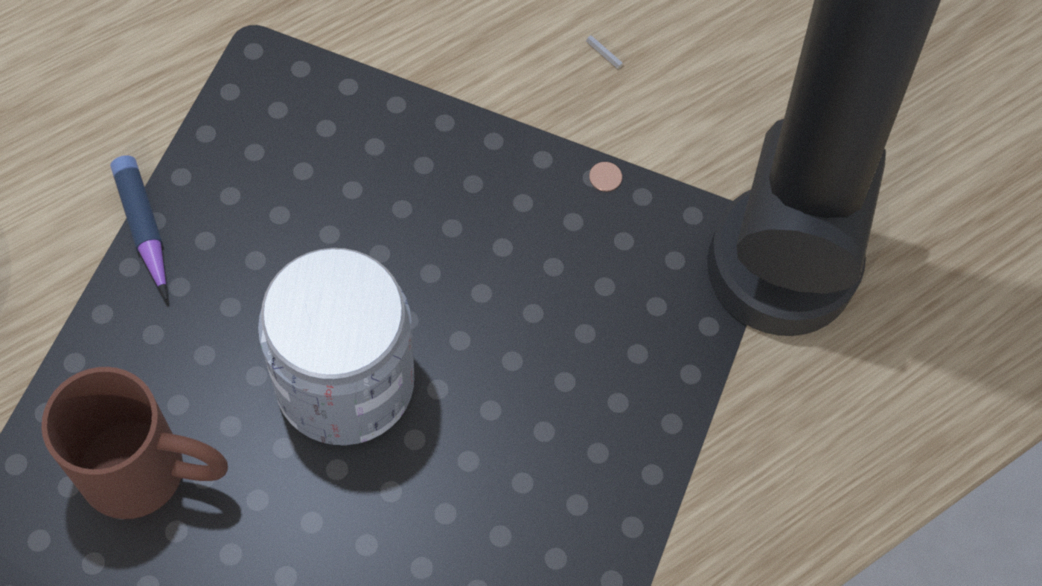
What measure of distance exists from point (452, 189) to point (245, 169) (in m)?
0.142

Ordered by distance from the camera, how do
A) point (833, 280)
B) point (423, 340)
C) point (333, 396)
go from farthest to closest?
point (423, 340) > point (833, 280) > point (333, 396)

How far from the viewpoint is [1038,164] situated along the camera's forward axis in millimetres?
1052

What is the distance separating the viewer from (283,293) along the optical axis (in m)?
0.858

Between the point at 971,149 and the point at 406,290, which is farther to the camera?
the point at 971,149

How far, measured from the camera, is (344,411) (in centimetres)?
88.0

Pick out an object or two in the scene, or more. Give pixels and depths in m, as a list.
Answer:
- coin (605, 176): 1.029 m

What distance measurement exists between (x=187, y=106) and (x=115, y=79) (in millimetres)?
56

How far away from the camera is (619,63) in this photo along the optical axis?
106.4 cm

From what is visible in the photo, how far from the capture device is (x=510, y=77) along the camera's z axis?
3.481 ft

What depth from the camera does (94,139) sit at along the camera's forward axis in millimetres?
1025

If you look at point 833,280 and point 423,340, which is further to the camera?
point 423,340

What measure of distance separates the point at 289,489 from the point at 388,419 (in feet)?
0.251

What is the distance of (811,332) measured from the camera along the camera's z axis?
98.5 cm

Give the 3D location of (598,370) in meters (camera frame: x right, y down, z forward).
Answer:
(0.050, 0.051, 0.971)

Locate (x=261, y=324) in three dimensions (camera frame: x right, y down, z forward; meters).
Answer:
(-0.152, 0.019, 0.868)

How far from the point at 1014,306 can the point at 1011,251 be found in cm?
4.2

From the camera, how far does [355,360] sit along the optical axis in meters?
0.843
